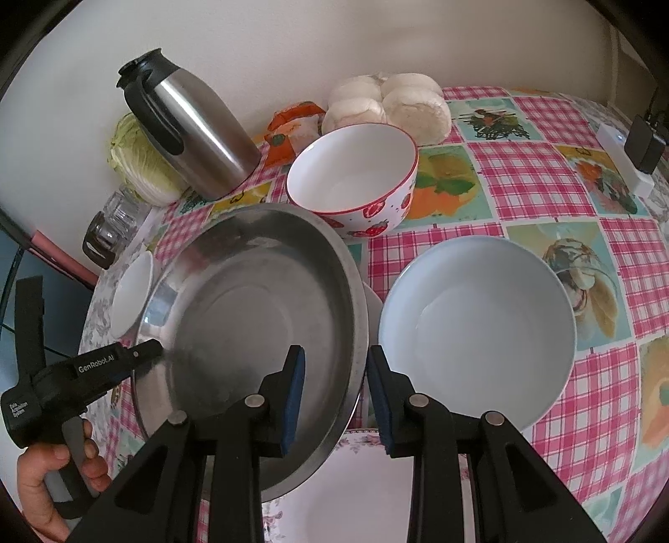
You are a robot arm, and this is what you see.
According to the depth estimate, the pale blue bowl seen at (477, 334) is 5 inches from the camera.
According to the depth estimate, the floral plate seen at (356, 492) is 5 inches from the camera.
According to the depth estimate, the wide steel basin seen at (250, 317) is 8 inches from the camera.
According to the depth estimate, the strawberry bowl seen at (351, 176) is 9 inches from the camera.
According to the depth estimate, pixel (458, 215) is 8 inches from the camera.
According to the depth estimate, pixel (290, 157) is 12 inches from the camera.
